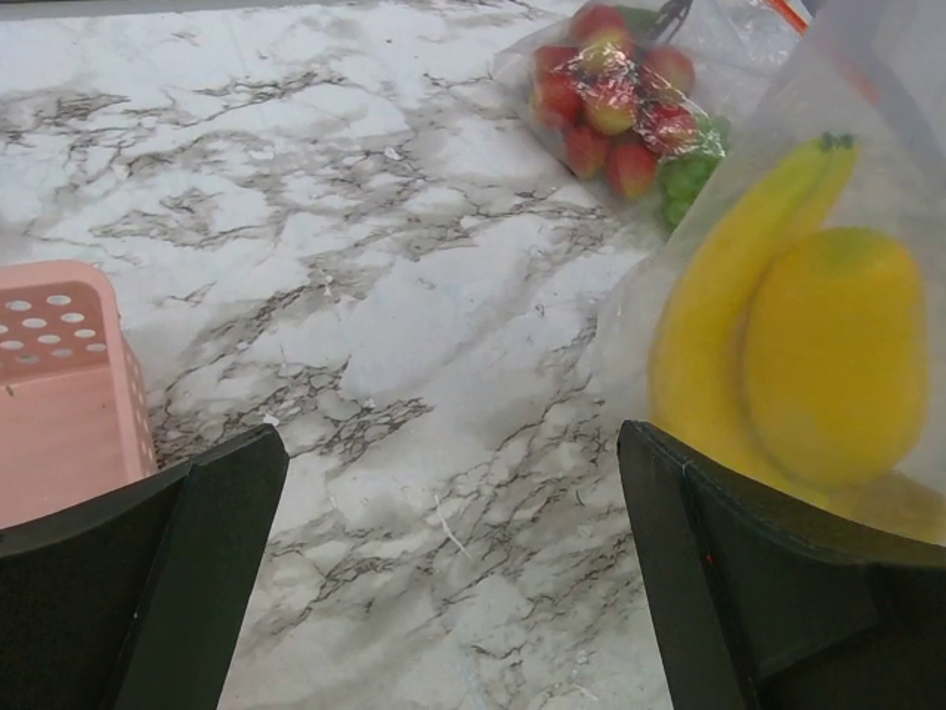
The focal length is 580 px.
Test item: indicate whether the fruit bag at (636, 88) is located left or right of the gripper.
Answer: Right.
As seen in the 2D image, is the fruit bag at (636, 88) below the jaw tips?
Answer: No.
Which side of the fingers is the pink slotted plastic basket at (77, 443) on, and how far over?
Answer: 20 cm left.
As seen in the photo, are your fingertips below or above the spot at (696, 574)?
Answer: Above.
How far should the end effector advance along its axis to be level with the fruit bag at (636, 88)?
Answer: Approximately 31 cm.
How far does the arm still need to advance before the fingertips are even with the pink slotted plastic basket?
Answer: Approximately 8 cm.
